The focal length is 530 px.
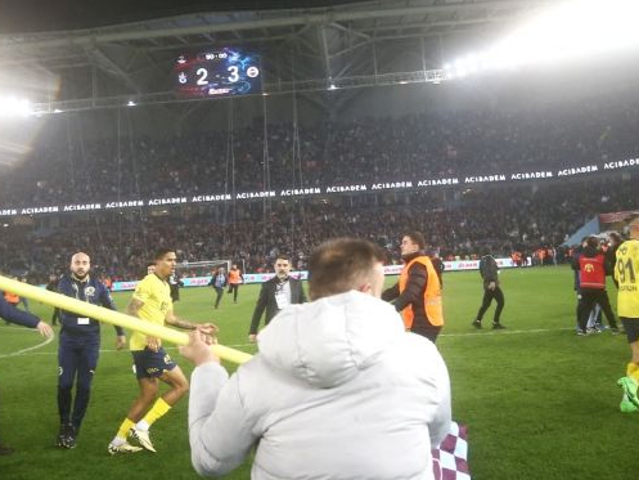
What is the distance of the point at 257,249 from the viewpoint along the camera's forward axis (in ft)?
139

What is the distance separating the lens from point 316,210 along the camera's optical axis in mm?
47044

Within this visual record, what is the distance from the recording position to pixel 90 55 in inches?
1164

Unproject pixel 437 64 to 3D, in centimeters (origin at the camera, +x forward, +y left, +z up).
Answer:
(3507, -765, 1135)

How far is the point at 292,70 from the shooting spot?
34956mm

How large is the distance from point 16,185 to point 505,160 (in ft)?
140

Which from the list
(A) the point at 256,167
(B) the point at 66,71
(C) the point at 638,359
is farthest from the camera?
(A) the point at 256,167

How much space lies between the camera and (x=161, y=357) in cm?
595

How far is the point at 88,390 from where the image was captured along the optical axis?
6071 millimetres

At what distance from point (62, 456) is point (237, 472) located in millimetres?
2252

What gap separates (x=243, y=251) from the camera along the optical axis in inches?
1645

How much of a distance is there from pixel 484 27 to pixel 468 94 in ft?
54.1

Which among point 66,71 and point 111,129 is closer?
point 66,71

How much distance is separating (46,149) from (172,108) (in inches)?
496

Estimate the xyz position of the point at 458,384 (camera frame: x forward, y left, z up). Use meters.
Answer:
(7.79, -2.05, -2.14)

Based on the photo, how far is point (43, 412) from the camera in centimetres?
746

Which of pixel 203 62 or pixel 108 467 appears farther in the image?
pixel 203 62

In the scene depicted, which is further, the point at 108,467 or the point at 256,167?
the point at 256,167

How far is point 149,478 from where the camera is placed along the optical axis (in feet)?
16.3

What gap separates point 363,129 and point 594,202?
1962 centimetres

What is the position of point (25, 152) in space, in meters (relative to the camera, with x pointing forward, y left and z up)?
(47.18, 26.70, 7.90)

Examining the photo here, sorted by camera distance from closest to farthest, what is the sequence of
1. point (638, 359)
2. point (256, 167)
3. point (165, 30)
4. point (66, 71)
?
point (638, 359) → point (165, 30) → point (66, 71) → point (256, 167)

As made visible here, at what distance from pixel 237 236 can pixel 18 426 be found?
3707 cm
